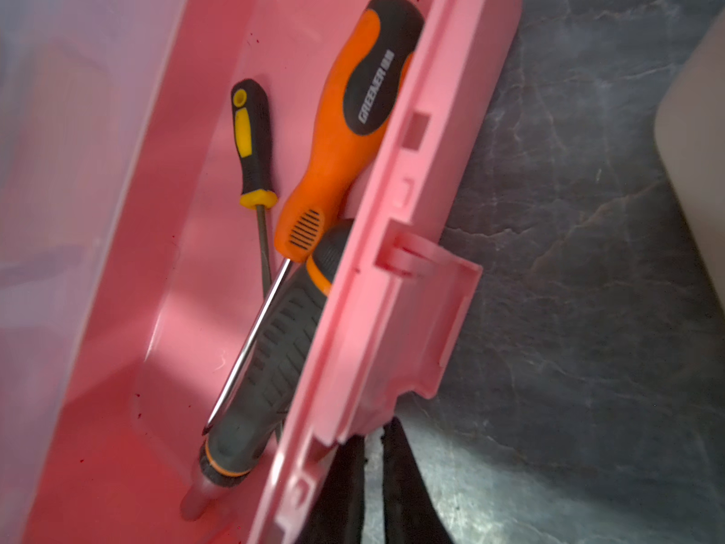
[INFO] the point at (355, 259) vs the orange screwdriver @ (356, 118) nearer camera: the point at (355, 259)
